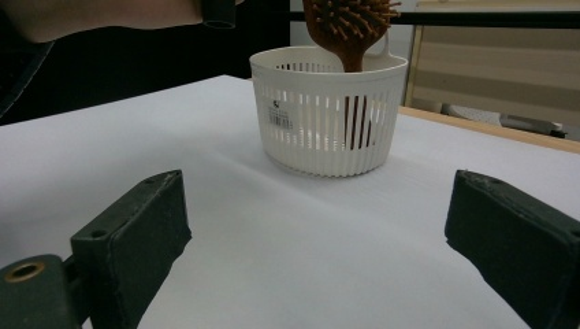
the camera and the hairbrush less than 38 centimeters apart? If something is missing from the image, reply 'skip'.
yes
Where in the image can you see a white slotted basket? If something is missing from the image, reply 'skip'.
(327, 117)
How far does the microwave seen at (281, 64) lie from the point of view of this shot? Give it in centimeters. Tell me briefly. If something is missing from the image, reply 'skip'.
skip
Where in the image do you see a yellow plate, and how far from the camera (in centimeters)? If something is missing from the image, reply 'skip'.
skip
